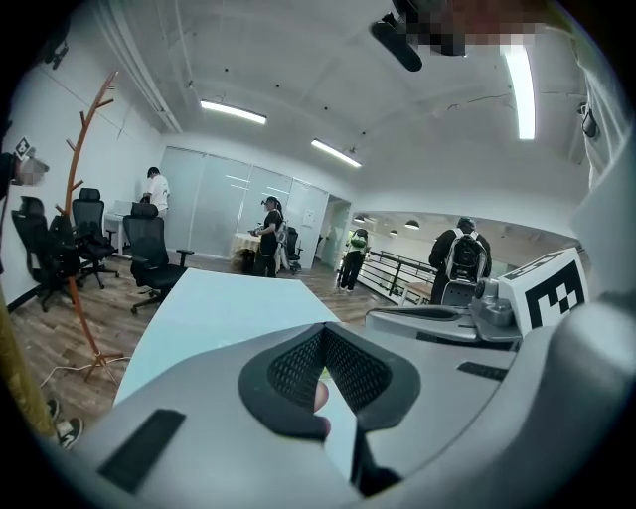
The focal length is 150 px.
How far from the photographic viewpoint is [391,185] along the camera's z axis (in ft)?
11.59

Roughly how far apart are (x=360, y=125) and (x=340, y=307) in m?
3.75

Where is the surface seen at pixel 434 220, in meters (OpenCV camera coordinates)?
(2.680, -0.747, 2.929)

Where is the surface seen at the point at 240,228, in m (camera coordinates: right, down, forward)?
(-1.820, -0.559, 3.202)

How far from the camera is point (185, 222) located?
99.54 inches

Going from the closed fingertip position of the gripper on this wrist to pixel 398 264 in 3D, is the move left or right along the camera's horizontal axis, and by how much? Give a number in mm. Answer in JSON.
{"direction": "right", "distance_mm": 1884}

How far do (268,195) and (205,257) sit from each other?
207.3 centimetres

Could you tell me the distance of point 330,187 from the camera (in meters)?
4.14

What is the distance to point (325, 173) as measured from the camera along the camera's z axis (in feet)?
12.96

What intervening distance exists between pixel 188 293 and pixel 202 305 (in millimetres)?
119

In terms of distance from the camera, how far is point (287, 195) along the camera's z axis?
141.71 inches

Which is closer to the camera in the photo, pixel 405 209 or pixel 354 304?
pixel 354 304

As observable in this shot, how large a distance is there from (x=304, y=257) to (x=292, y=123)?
3462 millimetres

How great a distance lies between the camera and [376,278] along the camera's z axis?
3811 millimetres

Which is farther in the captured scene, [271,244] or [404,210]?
[404,210]

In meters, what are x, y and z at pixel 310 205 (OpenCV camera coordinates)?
(-0.247, -1.294, 3.988)

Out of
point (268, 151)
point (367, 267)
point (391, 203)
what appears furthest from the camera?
point (367, 267)

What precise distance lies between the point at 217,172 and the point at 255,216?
52.28 inches

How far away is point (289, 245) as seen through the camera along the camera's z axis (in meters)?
3.60

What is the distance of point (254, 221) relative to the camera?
10.964 feet

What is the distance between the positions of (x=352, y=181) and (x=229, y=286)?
4708mm

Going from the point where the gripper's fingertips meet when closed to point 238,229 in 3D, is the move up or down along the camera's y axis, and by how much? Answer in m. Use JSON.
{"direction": "up", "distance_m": 0.588}

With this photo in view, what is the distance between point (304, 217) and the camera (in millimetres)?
3984

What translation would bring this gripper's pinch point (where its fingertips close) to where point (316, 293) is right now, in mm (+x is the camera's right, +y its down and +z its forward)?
(-66, 756, 2725)

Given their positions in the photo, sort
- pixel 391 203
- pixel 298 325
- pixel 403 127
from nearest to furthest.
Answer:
pixel 298 325, pixel 403 127, pixel 391 203

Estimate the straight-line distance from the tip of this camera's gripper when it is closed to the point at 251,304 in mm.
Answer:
658
